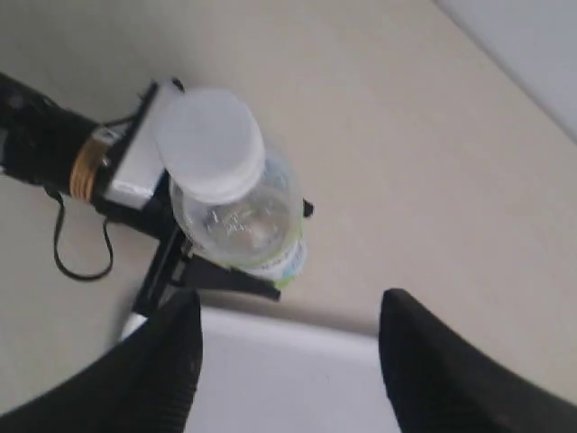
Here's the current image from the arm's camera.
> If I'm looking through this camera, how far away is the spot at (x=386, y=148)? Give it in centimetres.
41.5 centimetres.
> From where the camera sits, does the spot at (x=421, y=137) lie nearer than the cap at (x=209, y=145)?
No.
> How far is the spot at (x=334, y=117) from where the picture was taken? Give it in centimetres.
42.8 centimetres.
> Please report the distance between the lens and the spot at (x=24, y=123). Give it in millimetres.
297 millimetres.
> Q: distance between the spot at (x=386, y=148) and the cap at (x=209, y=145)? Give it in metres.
0.281 metres.
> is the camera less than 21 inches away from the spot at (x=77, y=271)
Yes.
